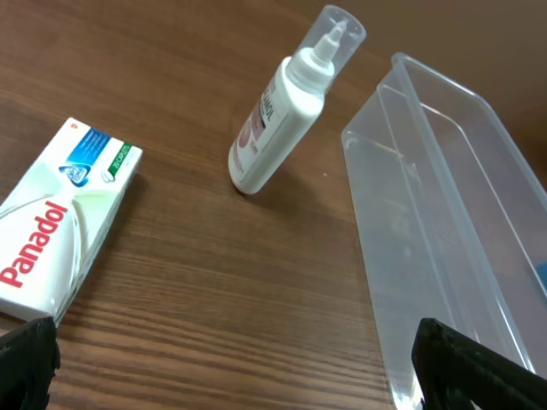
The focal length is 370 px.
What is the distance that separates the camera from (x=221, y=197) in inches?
11.30

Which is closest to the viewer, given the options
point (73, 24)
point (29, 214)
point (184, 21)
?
point (29, 214)

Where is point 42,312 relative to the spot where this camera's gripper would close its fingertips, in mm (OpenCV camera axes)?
(-98, 17, 68)

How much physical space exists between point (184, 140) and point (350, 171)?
0.176 metres

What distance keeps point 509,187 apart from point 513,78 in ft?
1.396

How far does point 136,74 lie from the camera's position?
31.7 centimetres

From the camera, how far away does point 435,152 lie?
0.278 metres

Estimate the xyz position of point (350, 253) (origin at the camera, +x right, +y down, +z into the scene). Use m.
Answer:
(0.065, 0.041, 0.324)

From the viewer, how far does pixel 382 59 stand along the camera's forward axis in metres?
0.637

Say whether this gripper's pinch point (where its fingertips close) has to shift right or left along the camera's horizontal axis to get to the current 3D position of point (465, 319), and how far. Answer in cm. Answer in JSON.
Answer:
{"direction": "right", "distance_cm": 12.3}

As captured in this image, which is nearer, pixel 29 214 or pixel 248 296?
pixel 29 214

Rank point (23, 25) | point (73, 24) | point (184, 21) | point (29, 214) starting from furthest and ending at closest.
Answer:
point (184, 21) → point (73, 24) → point (23, 25) → point (29, 214)

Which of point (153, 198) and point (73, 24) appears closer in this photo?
point (153, 198)

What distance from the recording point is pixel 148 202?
25.1 cm

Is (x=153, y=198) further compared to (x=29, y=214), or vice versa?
(x=153, y=198)

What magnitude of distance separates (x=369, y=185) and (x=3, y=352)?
317mm

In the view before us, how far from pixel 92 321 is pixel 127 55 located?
244 millimetres

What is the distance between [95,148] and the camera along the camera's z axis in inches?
8.68

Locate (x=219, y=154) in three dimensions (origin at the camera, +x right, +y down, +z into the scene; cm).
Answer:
(-4.6, -4.3, 31.2)

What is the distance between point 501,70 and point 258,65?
18.65 inches

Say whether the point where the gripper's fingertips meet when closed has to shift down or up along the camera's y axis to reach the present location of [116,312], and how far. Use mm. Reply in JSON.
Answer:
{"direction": "down", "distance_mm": 27}

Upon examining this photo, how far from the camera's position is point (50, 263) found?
0.173 meters

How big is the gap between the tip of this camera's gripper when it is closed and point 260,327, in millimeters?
153

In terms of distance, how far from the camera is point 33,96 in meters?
0.250

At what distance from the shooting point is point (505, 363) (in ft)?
0.237

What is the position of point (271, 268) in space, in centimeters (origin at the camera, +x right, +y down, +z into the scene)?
(-0.2, 4.6, 27.3)

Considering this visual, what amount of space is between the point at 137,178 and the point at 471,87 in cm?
65.2
